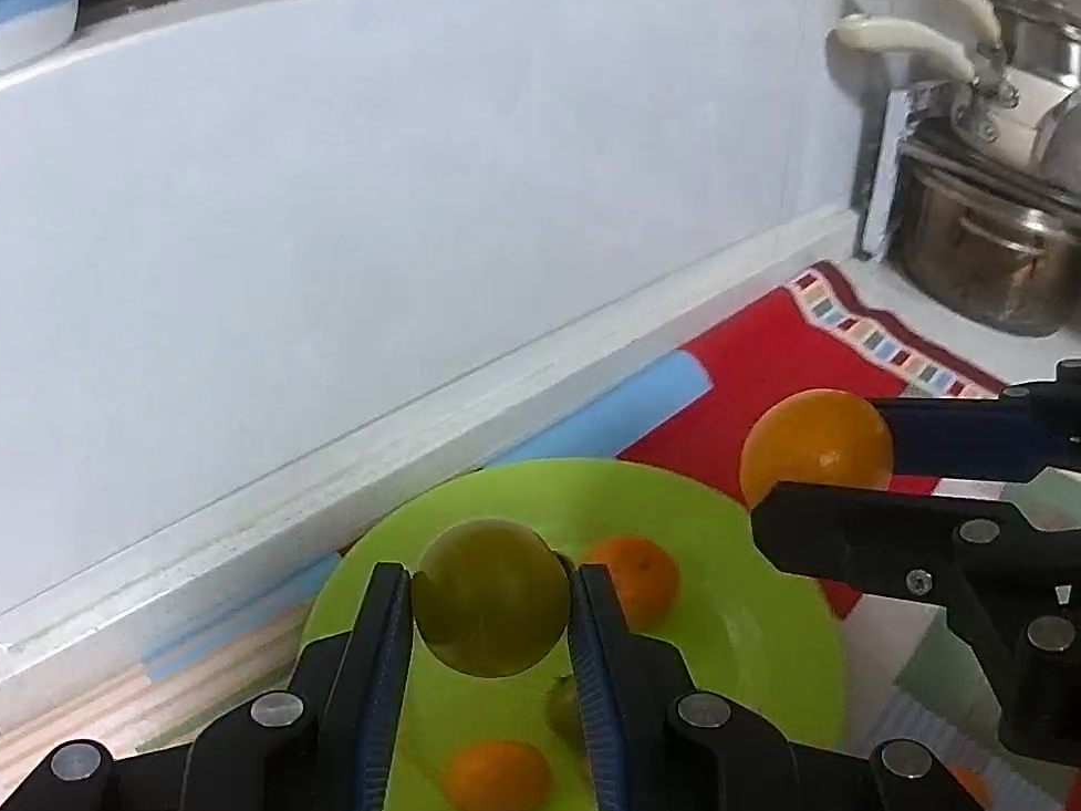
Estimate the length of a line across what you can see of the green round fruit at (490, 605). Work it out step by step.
Physical span ≈ 2.8 cm
Endpoints: (490, 519), (490, 676)
Apparent span = 676 − 519 = 157 px
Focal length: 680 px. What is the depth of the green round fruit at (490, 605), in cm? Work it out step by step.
Depth = focal length × physical span / apparent span = 680 × 2.8 / 157 = 12.1 cm
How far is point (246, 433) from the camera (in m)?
0.265
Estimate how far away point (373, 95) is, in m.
0.229
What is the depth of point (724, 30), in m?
0.331
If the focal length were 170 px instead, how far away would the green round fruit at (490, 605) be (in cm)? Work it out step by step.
Depth = focal length × physical span / apparent span = 170 × 2.8 / 157 = 3.0 cm
